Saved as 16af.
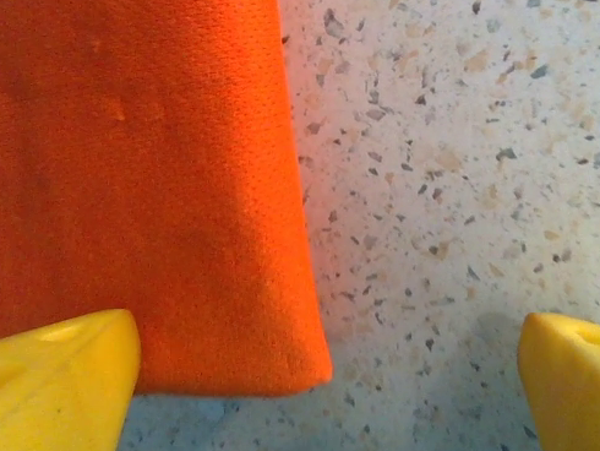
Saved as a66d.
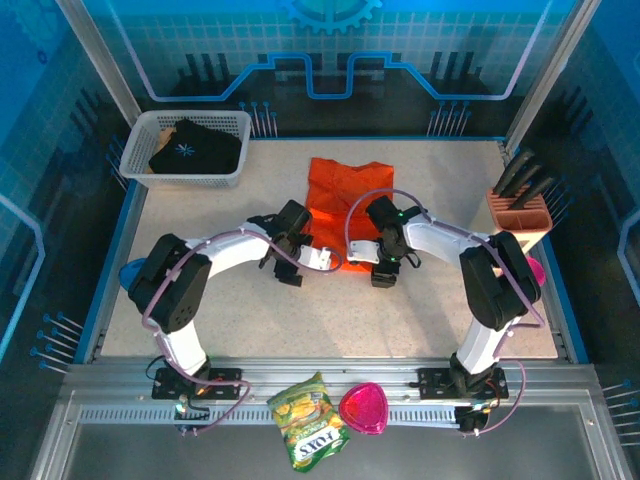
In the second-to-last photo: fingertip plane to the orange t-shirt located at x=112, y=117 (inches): 0.8
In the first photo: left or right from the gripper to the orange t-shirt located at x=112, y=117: left
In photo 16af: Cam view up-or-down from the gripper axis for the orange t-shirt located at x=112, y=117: up
